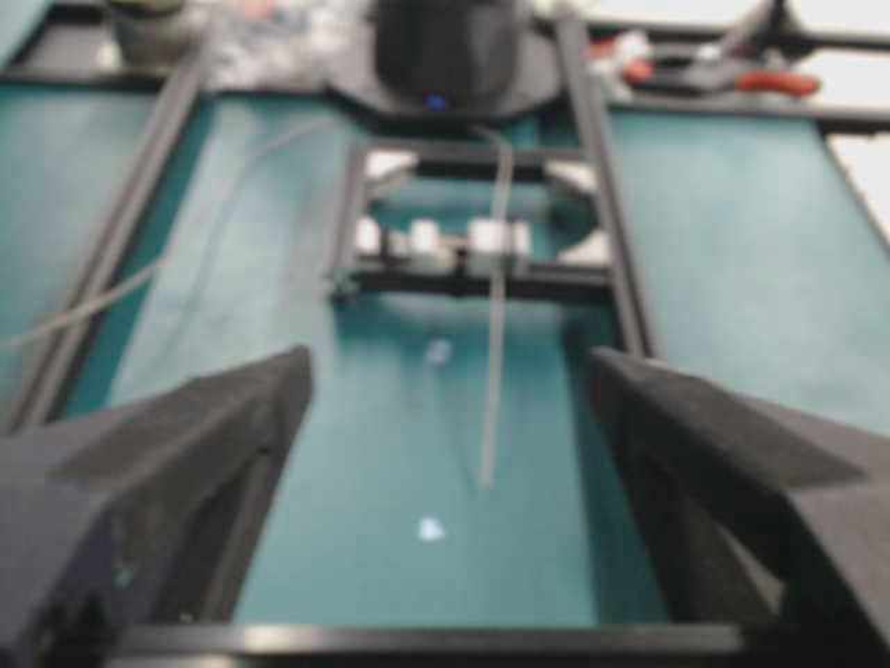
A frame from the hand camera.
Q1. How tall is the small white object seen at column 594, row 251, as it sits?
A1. approximately 3.7 centimeters

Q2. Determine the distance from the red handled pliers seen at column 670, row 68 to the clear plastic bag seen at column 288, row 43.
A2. approximately 33.5 centimeters

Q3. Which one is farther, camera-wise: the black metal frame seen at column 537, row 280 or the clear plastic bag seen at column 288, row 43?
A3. the clear plastic bag

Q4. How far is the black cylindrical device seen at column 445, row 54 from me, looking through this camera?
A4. approximately 68.4 centimeters

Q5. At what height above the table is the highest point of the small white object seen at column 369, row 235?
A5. approximately 4.3 centimeters

